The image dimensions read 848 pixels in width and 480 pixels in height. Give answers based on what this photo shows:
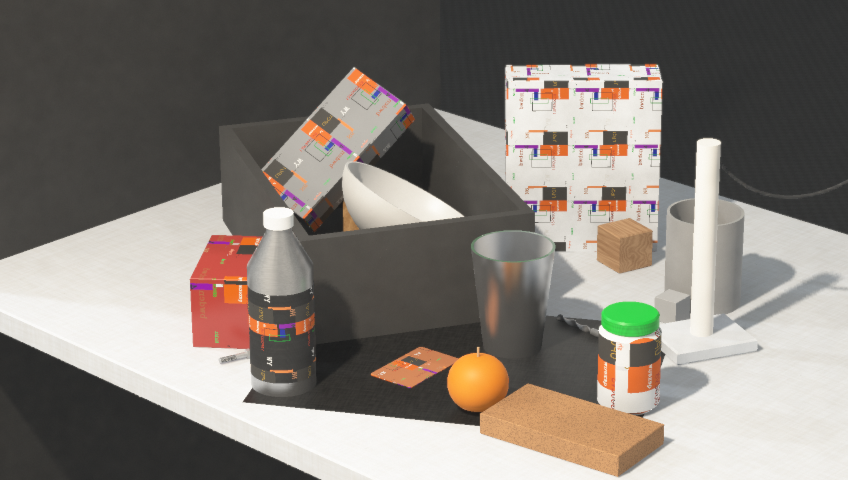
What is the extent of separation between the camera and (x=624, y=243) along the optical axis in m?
2.75

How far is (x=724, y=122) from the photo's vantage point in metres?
5.29

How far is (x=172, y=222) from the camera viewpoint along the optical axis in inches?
114.75

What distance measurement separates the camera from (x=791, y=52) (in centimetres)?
574.6

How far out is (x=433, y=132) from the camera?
289.6 centimetres

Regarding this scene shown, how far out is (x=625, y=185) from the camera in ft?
9.15

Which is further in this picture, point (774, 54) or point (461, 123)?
point (774, 54)

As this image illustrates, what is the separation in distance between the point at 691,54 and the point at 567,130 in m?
3.03

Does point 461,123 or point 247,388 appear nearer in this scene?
point 247,388

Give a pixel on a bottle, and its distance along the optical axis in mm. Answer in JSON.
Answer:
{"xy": [281, 310], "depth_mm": 2431}

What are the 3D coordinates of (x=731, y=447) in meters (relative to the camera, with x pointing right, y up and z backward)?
(0.298, -0.201, -2.358)

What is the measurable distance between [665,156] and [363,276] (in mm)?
2593

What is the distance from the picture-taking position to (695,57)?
5716 mm

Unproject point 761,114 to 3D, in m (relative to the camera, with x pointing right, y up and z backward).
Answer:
(0.741, 0.275, -5.337)

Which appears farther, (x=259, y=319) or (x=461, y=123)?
(x=461, y=123)

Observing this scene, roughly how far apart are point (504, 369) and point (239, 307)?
31.2cm

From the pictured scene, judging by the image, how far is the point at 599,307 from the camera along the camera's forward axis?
2.67 m

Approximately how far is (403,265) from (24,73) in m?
0.52
